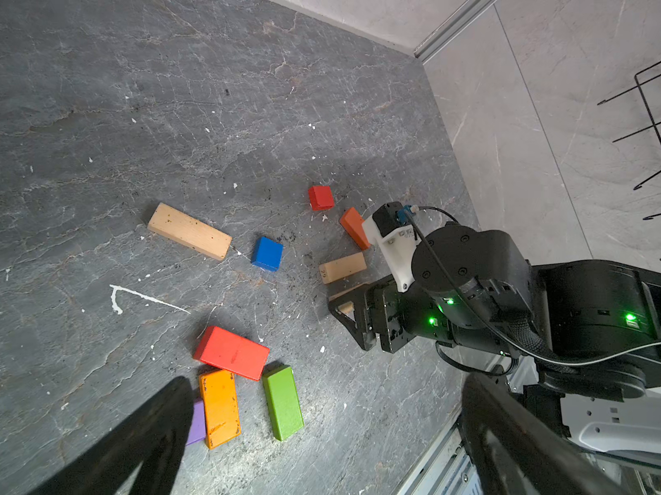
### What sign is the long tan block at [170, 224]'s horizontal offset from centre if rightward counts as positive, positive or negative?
negative

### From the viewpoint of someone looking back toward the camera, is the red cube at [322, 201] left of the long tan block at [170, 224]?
yes

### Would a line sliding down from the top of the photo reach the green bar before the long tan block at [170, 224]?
no

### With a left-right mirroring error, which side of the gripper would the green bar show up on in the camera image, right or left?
right

